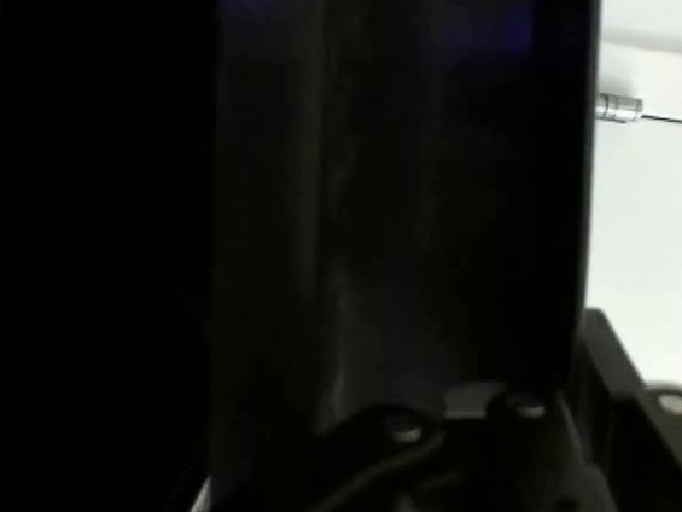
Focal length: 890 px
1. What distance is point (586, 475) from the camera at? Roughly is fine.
Maybe 4 inches.
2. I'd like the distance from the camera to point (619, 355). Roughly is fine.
Approximately 6 inches.
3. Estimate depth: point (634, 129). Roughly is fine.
Estimated at 26 inches.
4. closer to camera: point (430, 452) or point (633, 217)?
Point (430, 452), it seems.
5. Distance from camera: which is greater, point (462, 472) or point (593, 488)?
I think point (462, 472).
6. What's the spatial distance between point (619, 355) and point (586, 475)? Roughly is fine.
Roughly 2 inches in a straight line.
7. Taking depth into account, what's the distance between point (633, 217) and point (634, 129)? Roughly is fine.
About 3 inches, straight-line.
